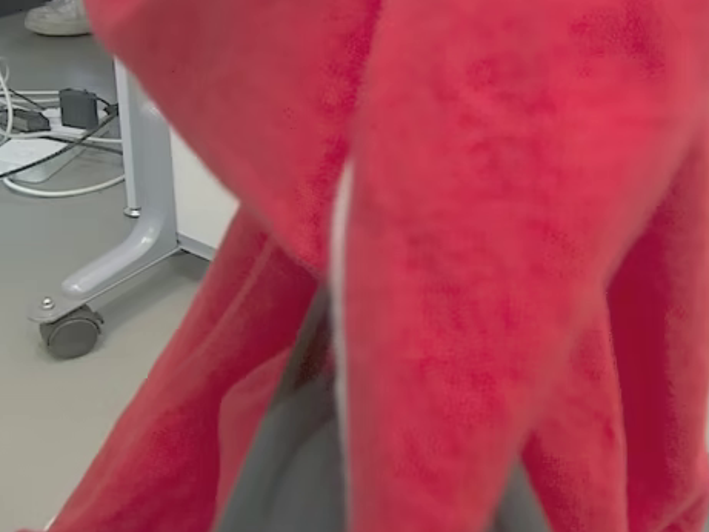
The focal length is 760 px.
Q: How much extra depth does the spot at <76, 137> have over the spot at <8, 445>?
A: 1.8 feet
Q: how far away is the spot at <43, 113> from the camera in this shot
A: 4.5 feet
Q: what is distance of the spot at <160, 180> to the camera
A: 3.0 feet
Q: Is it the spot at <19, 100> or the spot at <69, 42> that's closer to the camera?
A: The spot at <19, 100>
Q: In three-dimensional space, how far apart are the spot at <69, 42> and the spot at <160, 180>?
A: 3.6 feet
